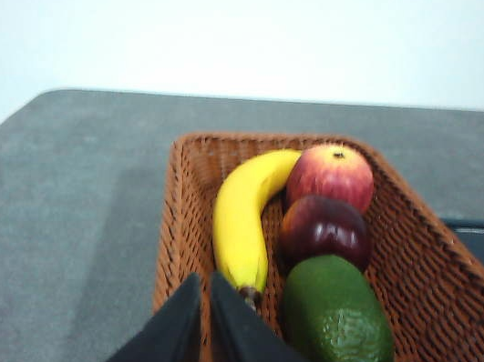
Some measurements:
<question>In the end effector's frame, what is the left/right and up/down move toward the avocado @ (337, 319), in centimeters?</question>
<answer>Right 6.8 cm, down 7.1 cm</answer>
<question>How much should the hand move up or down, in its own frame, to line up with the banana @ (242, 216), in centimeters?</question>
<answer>Down 5.9 cm</answer>
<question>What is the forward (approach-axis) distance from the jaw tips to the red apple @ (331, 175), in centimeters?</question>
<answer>Approx. 20.4 cm</answer>
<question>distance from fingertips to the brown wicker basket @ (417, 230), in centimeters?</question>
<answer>Approx. 23.2 cm</answer>
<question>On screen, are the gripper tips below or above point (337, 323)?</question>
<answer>Above</answer>
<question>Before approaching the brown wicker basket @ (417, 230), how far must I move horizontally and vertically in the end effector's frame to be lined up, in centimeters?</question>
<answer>Right 15.2 cm, down 6.5 cm</answer>
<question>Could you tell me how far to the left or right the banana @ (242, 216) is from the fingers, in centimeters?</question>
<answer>Right 2.6 cm</answer>
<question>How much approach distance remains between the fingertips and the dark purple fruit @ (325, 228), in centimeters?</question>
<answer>Approx. 14.8 cm</answer>
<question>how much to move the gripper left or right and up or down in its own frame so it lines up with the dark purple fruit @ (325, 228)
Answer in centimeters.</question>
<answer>Right 8.1 cm, down 5.5 cm</answer>
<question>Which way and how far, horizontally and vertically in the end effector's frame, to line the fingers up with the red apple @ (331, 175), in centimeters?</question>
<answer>Right 9.8 cm, down 3.7 cm</answer>
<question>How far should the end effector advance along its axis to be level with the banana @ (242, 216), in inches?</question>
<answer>Approx. 6.9 in</answer>
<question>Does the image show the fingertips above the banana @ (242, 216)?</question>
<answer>No</answer>
